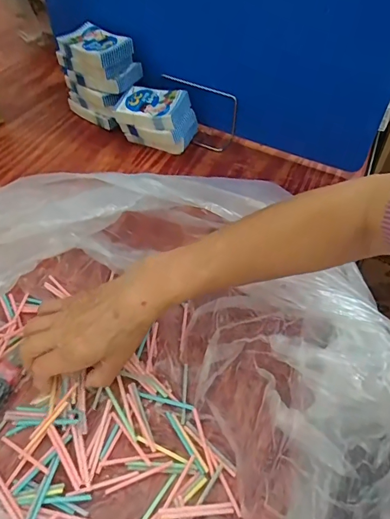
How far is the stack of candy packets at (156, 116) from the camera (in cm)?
65.0
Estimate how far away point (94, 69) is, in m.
0.636
